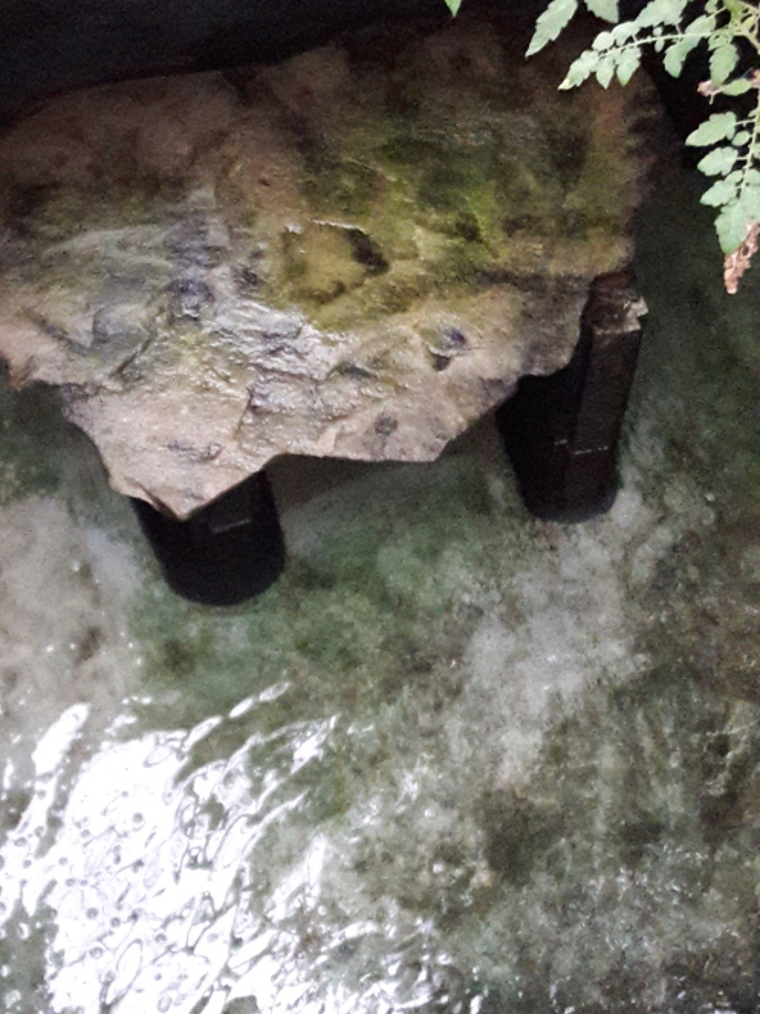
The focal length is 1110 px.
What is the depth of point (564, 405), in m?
1.130
